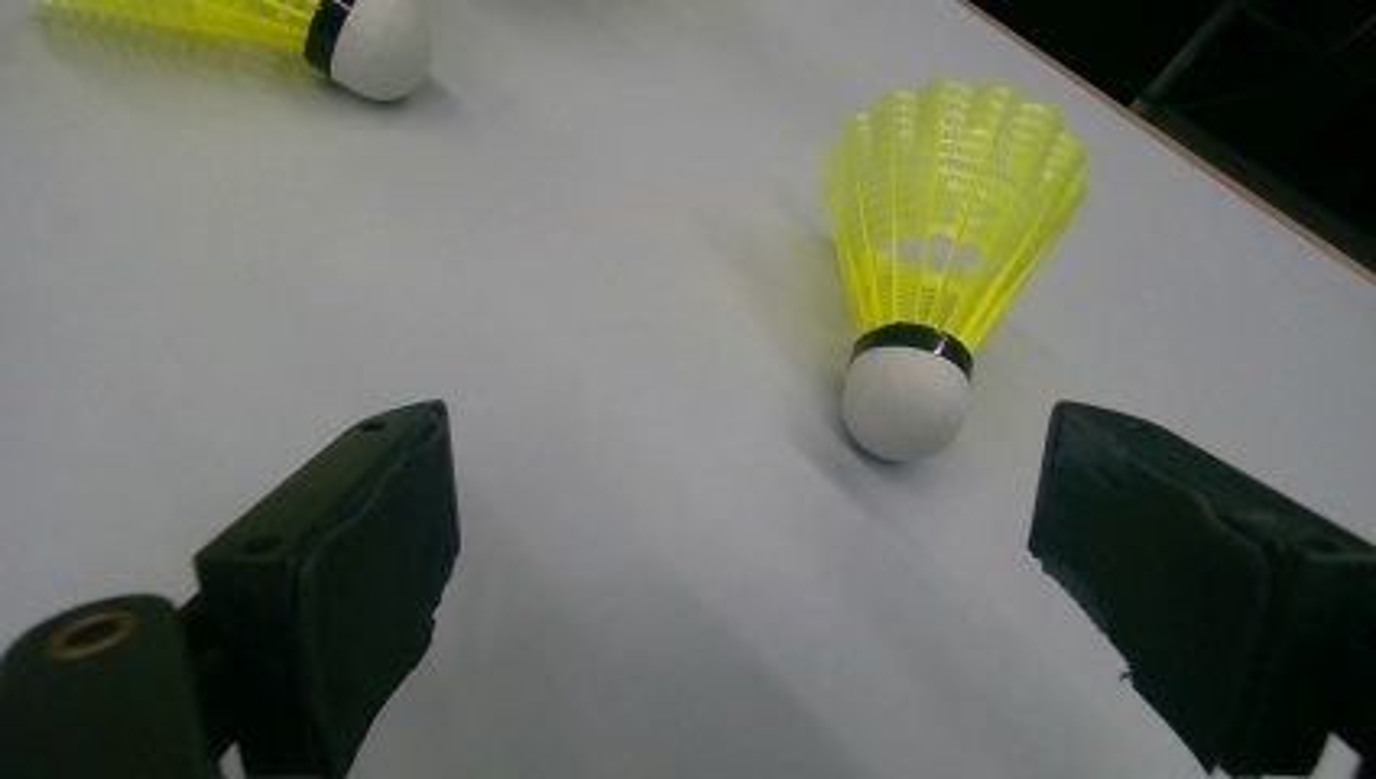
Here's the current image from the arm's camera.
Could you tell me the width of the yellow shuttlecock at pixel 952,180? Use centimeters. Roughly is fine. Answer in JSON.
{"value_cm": 5}
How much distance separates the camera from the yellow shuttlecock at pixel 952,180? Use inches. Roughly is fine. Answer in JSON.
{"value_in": 6}
